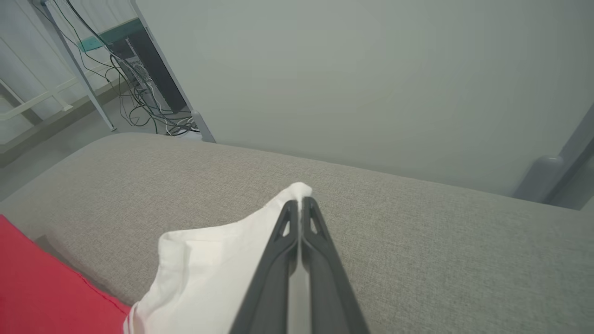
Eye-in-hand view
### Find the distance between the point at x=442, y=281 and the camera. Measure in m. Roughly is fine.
0.17

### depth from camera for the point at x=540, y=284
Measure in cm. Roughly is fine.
15

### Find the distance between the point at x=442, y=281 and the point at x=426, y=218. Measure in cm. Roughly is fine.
6

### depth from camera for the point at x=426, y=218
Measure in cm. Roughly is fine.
21

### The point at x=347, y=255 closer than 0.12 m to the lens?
nope

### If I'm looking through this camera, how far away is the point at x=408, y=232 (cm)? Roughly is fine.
20

